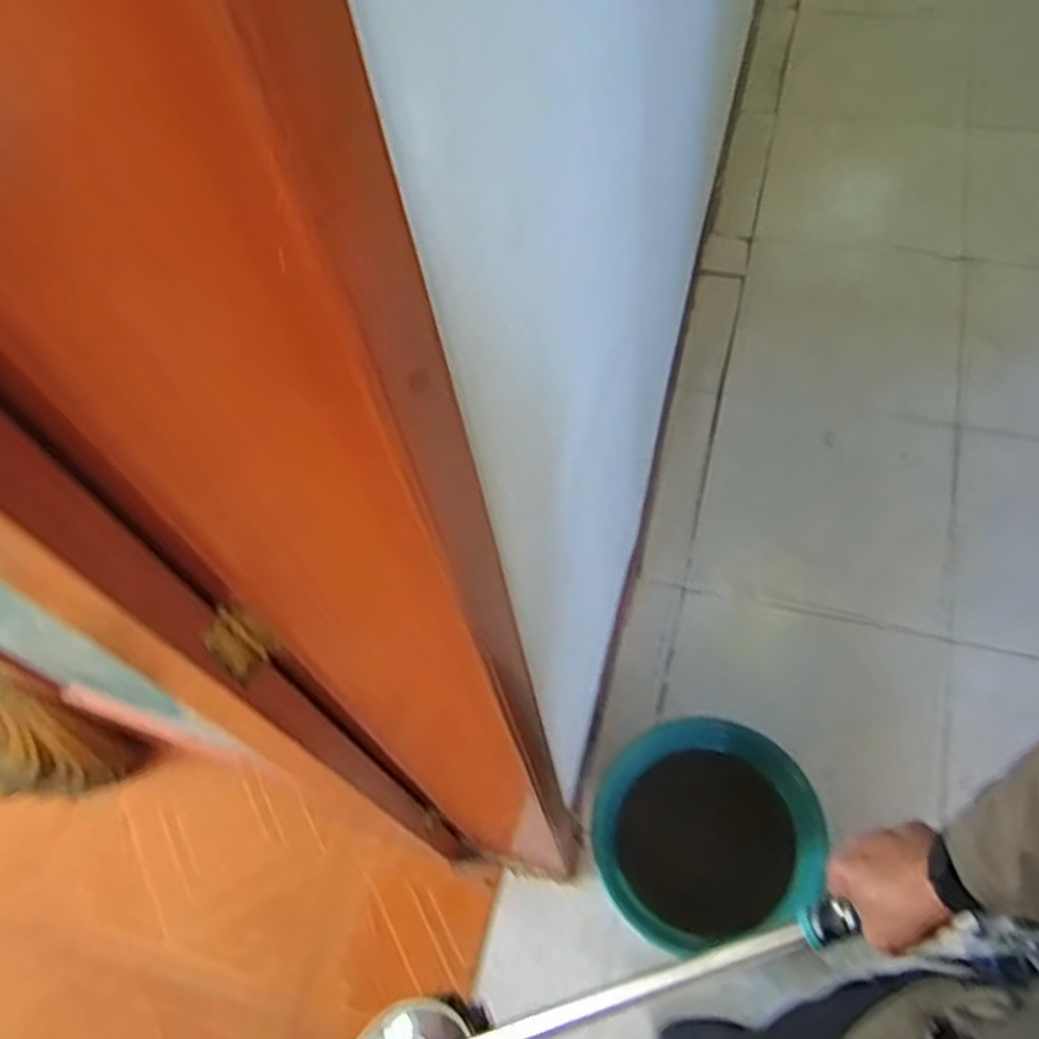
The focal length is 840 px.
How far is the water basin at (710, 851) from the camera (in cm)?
140.2
